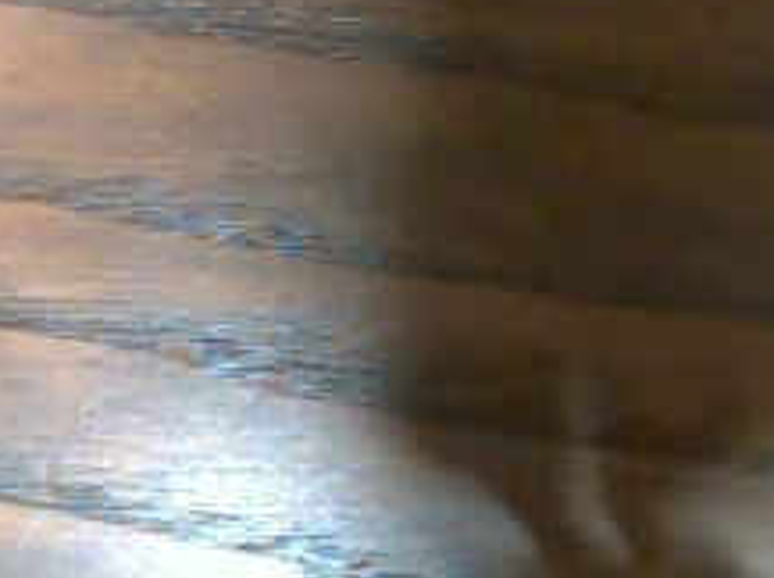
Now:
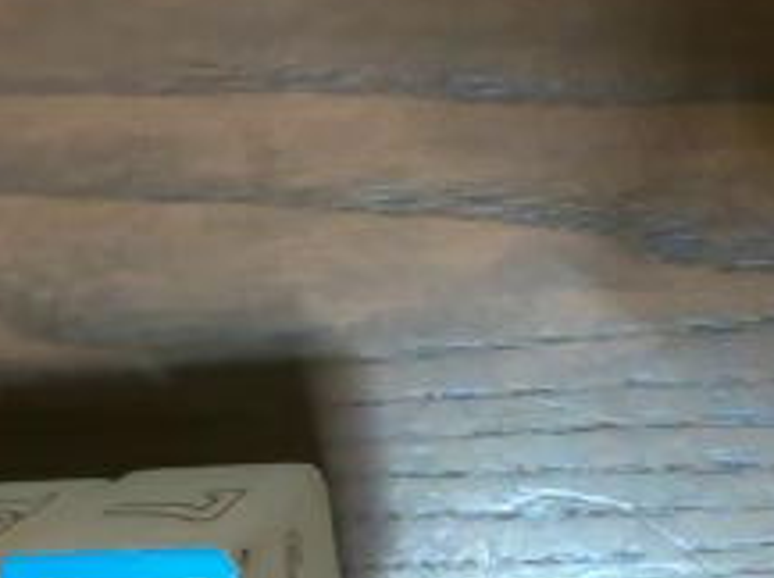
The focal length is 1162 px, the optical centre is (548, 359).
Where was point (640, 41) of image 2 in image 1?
out of view
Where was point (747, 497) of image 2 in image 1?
out of view
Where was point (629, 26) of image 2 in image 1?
out of view
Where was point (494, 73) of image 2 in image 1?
out of view
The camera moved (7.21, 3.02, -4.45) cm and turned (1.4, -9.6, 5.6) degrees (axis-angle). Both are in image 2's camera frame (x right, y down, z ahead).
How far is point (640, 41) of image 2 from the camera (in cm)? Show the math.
Match in image 1: out of view, so can't triangulate
Estimated depth ≈ 13.9 cm
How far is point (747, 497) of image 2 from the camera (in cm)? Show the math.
Match in image 1: out of view, so can't triangulate
Estimated depth ≈ 14.9 cm
